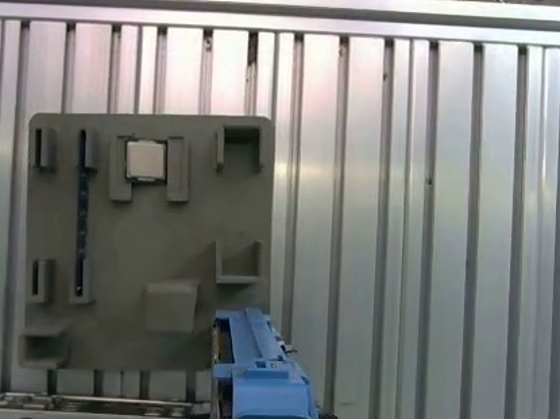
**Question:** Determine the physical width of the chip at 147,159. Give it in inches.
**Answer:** 1.3

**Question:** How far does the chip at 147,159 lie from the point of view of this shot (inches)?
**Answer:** 17.6

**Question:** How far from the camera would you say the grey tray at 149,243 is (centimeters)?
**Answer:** 45.4

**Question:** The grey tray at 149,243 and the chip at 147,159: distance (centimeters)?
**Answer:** 7.0

